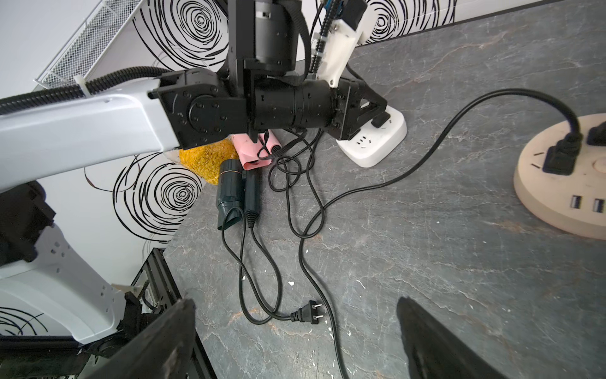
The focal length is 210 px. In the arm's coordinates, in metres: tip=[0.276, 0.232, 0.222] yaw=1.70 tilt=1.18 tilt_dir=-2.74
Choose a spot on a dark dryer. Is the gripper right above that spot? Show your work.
Dark dryer: pixel (234, 194)
Spot straight below the gripper: (398, 338)
Error right in the picture ≈ -0.275 m
Error up in the picture ≈ 0.256 m
Picture right, in the arm's axes = (cos(yaw), sin(yaw)) = (cos(1.70), sin(1.70)) = (-0.129, 0.992)
Picture up, in the arm's axes = (-sin(yaw), cos(yaw)) = (-0.992, -0.129)
Move = error right · picture right + error up · picture up = -0.275 · (-0.129, 0.992) + 0.256 · (-0.992, -0.129) = (-0.218, -0.306) m
Goal = tip + move = (0.276, 0.232) + (-0.218, -0.306) = (0.058, -0.074) m
Length of the move = √((-0.218)² + (-0.306)²) = 0.376 m
Lined up (within 0.02 m)? 0.376 ≥ 0.02, so no
